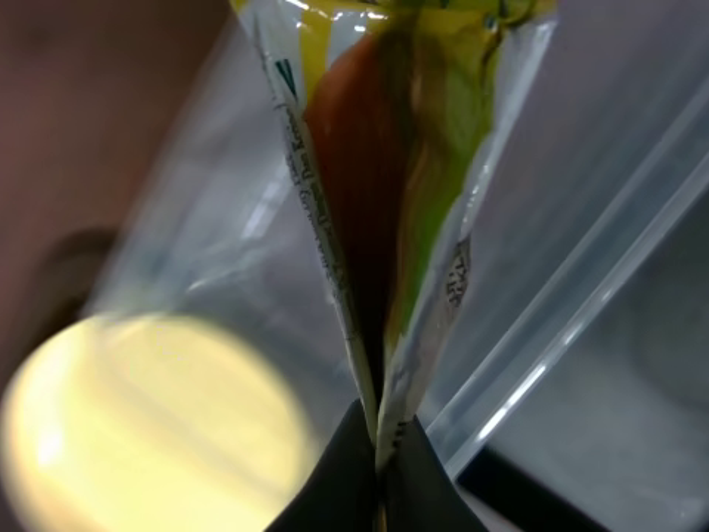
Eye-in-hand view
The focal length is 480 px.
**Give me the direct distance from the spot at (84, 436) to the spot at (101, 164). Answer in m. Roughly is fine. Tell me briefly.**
Around 0.16 m.

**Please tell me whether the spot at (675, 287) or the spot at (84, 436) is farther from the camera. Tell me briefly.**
That would be the spot at (84, 436).

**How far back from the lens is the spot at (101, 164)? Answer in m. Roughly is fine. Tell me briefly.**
It's roughly 0.26 m from the lens.

